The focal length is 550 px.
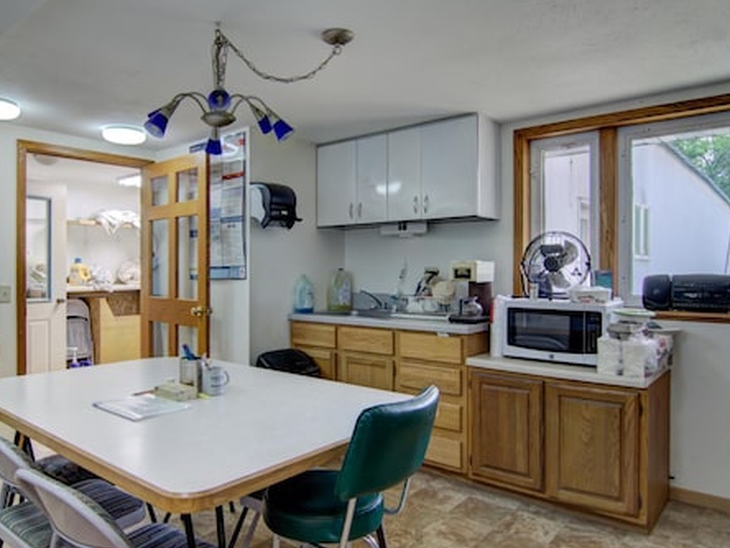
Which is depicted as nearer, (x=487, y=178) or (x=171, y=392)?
(x=171, y=392)

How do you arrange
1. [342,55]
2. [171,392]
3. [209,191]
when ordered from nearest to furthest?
[171,392] → [342,55] → [209,191]

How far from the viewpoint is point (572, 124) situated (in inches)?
137

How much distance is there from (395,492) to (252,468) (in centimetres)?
205

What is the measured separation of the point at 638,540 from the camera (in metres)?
2.64

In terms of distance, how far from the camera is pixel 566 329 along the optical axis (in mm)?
2993

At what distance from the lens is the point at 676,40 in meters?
2.48

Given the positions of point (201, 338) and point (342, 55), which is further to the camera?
point (201, 338)

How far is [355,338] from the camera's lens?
3.68m

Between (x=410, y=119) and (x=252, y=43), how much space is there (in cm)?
148

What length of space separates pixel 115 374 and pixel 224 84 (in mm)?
1566

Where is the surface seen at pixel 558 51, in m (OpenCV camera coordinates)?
(0.85, -0.98, 2.57)

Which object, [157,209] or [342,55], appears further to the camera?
[157,209]

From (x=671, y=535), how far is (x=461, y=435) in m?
1.09

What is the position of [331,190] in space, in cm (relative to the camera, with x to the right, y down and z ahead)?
(-26, -63, 419)

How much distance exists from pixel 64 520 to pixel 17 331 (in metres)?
2.69

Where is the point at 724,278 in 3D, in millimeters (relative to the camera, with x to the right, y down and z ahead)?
(1849, 30, 3038)

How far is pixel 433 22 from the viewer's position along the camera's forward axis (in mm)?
2239

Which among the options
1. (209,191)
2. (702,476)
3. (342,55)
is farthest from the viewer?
(209,191)

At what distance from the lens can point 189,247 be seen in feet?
12.8

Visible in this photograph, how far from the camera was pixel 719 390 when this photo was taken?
3033 millimetres

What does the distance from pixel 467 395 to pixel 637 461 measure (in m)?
0.90

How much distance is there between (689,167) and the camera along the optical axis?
3.30 meters
